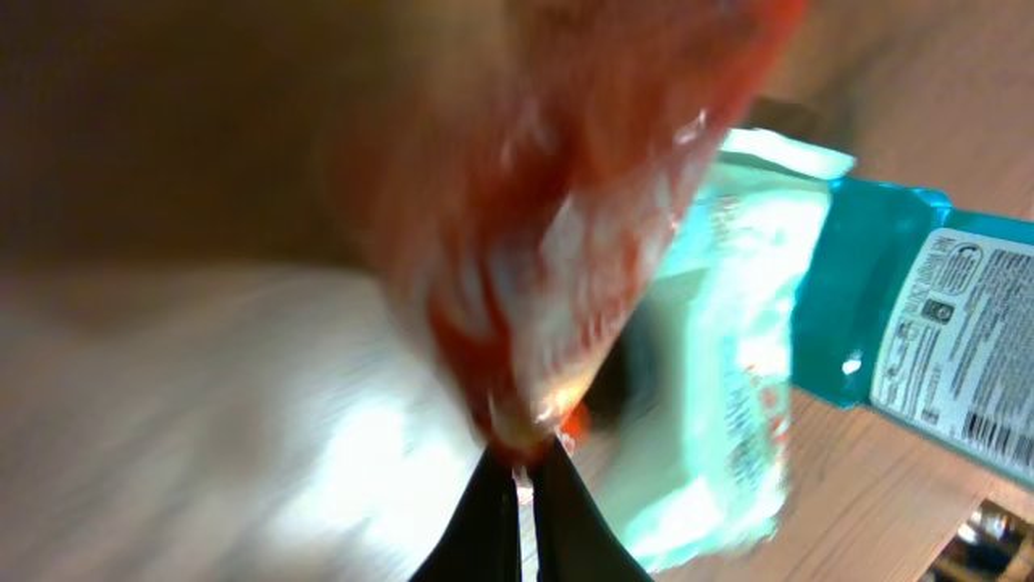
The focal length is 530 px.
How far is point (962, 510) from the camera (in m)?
0.43
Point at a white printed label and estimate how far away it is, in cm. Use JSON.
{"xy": [954, 385], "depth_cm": 14.4}
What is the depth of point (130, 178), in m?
0.09
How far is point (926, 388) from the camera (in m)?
0.15
